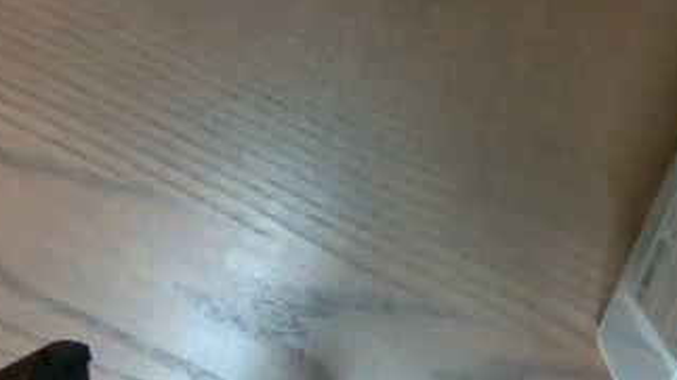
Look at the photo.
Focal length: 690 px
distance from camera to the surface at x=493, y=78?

27.7 centimeters

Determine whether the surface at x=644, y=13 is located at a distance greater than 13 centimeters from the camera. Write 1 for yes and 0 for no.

1

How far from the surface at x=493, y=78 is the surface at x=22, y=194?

20.5 centimeters

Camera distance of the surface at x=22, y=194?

30.6 centimeters

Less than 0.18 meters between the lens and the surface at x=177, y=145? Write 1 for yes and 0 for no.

0

